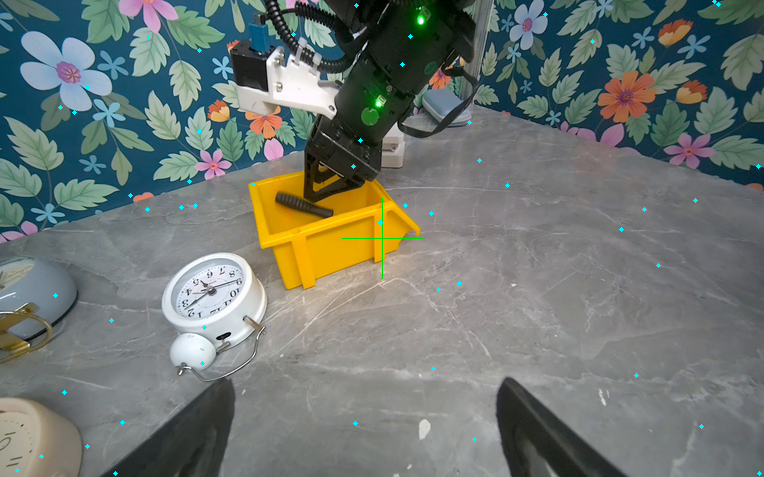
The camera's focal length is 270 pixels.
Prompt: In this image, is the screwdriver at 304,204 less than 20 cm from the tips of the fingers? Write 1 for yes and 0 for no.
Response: 0

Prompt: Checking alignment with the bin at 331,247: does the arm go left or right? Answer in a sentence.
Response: It's left for the bin at 331,247.

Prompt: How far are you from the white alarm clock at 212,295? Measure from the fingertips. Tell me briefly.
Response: 22.5 cm away.

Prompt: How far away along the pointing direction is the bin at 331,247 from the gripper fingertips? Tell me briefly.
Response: About 20.4 cm, forward only.

